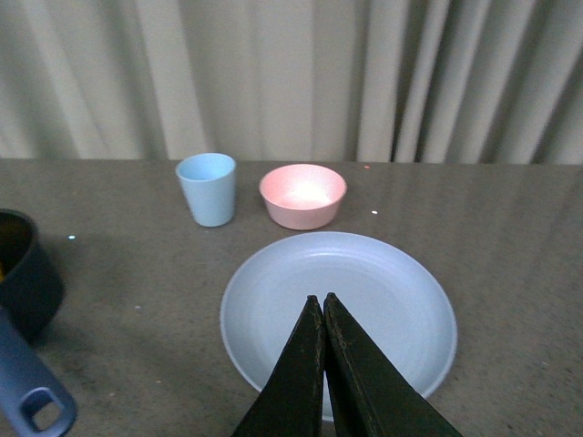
So how far away from us is the spot at pixel (x=389, y=65) in this picture, in meters? No need to be exact. Number only. 0.54
camera distance: the spot at pixel (x=183, y=51) less than the plate located at (x=410, y=310)? (Use "can't see it" if it's out of view.) No.
How far is it from the spot at pixel (x=450, y=217) over to the spot at pixel (x=325, y=134), in meters? No need to be exact. Number only. 0.25
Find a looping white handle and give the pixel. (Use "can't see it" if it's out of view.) can't see it
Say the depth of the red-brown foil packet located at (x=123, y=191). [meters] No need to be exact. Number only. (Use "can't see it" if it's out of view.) can't see it
